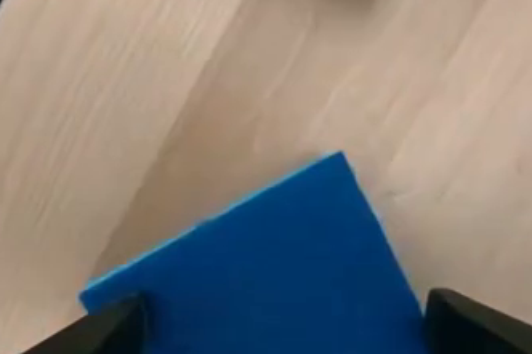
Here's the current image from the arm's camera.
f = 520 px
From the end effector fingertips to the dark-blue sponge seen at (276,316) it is 0.8 cm.
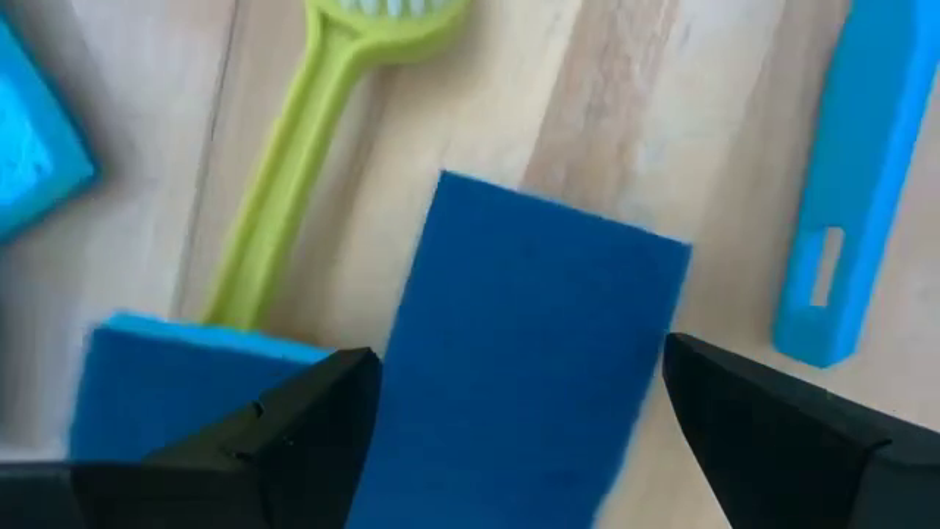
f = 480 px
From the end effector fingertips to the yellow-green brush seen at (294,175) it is 7.3 cm.
